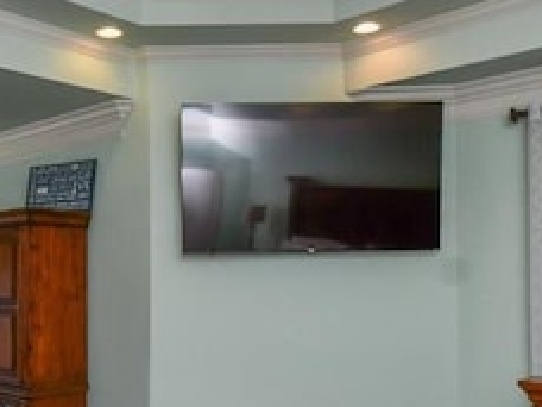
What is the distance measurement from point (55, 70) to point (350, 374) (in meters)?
2.46

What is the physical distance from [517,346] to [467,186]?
949 mm

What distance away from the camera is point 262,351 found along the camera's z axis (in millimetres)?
4290

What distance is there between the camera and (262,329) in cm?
430

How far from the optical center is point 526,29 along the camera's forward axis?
372cm

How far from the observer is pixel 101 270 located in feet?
15.3

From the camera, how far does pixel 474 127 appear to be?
172 inches

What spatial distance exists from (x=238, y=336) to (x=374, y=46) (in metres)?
1.87

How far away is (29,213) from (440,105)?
2553mm

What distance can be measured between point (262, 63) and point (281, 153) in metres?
0.63

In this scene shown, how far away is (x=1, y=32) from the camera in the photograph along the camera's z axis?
3669 millimetres

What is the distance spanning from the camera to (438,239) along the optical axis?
4183 millimetres

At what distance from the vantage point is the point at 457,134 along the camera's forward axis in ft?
14.5

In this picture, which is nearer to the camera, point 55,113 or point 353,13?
point 353,13

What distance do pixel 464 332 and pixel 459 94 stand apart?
4.56ft

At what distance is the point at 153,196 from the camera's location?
170 inches

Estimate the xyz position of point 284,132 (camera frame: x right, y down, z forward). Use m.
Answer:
(0.05, -0.39, 4.09)

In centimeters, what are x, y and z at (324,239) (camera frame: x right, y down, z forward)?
(28, 21, 411)

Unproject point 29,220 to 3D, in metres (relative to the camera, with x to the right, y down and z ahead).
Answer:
(-1.55, 0.11, 4.42)
